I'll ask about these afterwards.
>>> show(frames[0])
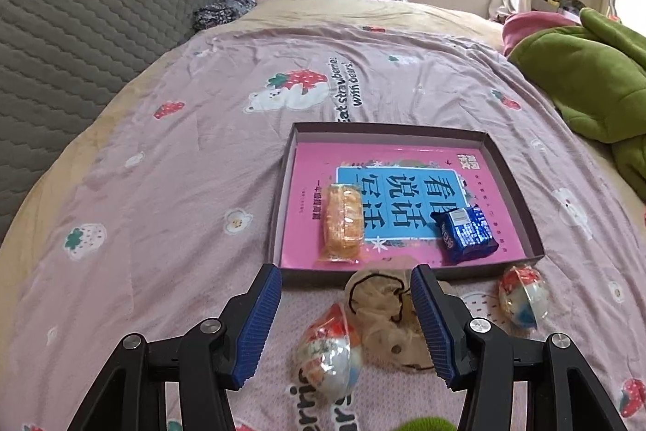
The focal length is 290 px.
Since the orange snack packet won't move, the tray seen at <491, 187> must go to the left in the image to meet it.
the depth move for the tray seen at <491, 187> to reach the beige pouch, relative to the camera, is closer
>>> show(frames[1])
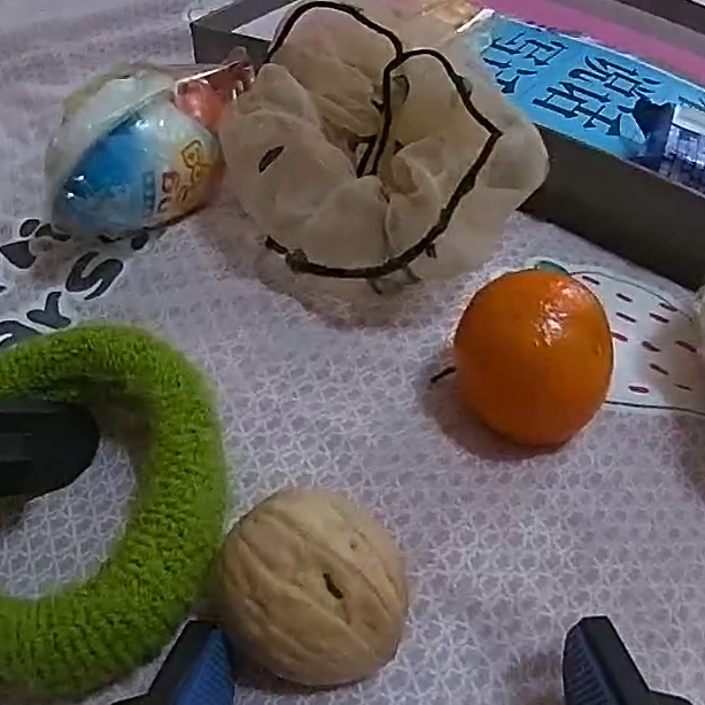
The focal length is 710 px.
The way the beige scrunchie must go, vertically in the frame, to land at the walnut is down.
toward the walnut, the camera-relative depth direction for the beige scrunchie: closer
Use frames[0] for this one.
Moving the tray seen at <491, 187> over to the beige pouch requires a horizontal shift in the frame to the left.
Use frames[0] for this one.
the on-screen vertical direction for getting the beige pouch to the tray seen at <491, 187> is up
